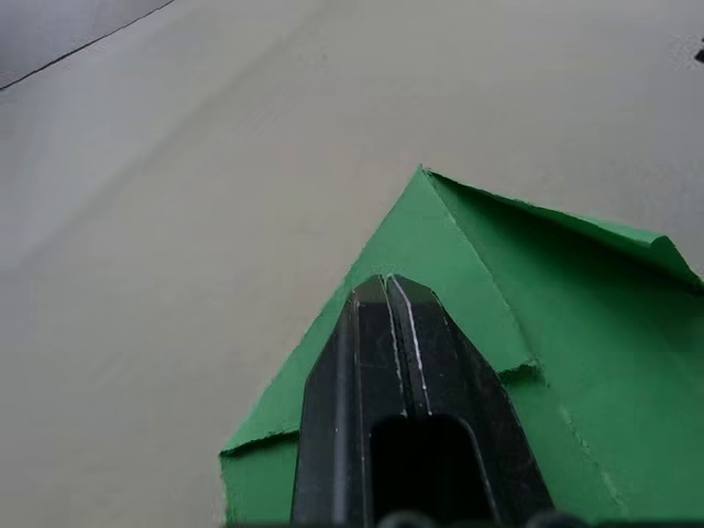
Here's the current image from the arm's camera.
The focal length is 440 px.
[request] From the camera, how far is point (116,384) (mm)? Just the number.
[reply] 92
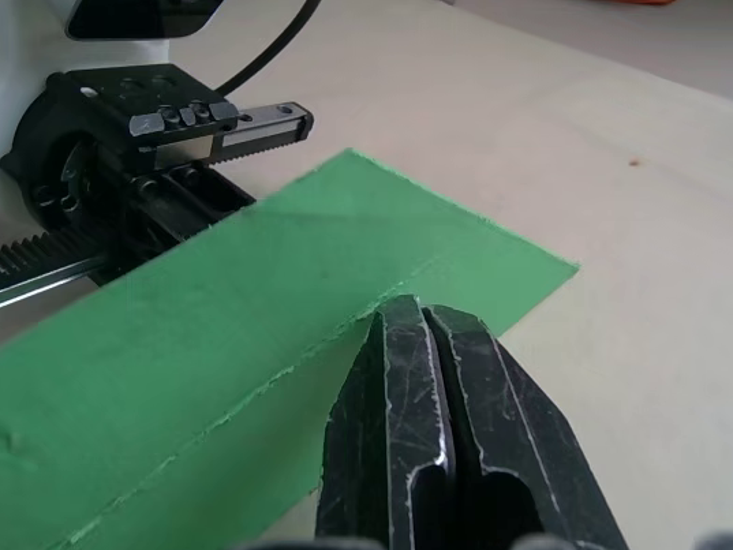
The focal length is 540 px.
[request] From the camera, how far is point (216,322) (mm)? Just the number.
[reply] 116
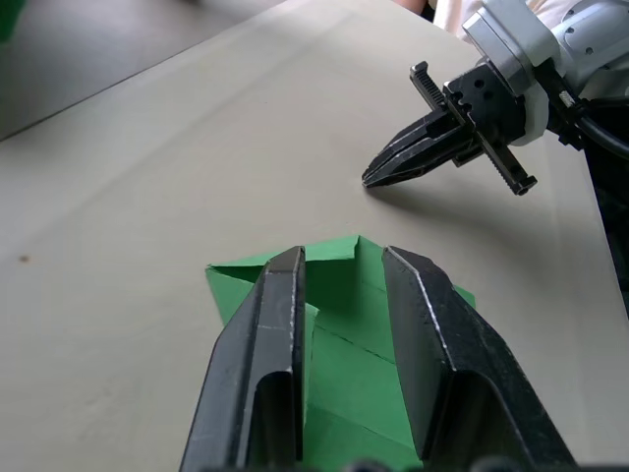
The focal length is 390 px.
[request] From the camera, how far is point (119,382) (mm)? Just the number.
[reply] 147
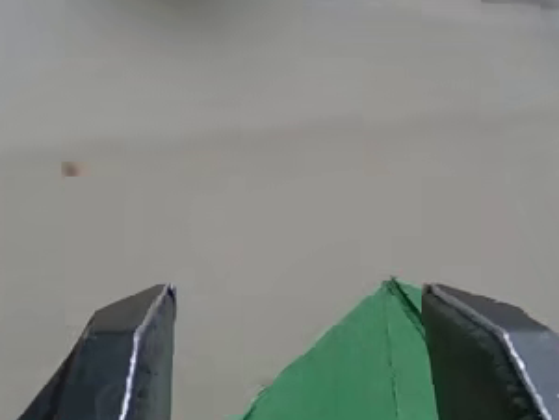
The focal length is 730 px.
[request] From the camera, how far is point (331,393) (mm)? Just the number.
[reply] 156
